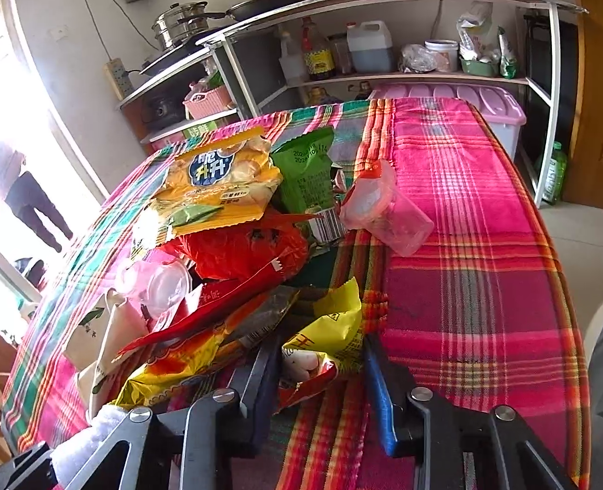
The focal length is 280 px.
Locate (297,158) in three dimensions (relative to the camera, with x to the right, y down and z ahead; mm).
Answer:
(-2, -48, 153)

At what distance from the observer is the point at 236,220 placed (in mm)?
115

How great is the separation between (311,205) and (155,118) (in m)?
1.417

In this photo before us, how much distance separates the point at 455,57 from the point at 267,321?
1.104 meters

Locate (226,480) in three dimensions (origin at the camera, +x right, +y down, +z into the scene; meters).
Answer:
(-0.019, 0.053, 0.046)

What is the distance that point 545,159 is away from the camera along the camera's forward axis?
607 millimetres

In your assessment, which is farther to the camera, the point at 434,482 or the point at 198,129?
the point at 198,129

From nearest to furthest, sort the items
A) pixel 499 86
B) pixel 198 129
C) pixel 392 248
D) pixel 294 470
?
1. pixel 294 470
2. pixel 392 248
3. pixel 499 86
4. pixel 198 129

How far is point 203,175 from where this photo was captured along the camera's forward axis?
0.559 ft

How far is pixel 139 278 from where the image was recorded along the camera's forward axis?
15.4 centimetres

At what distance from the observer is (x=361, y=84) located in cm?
101.9

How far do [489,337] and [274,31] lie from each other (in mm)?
1343

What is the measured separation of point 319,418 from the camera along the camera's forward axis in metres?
0.106

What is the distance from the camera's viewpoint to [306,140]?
0.520 feet

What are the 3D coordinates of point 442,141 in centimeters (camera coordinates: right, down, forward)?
(12.9, -10.0, 22.9)

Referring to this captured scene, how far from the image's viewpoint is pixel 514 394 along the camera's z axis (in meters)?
0.082

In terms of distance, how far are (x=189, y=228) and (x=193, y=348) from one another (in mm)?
58

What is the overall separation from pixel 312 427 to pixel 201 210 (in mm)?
110

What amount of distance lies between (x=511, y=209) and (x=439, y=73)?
0.943 metres

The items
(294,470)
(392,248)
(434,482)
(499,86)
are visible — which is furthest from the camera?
(499,86)

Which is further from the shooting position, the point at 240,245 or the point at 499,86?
the point at 499,86

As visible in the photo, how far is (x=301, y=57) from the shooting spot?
0.961m

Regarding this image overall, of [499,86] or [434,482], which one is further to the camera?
[499,86]
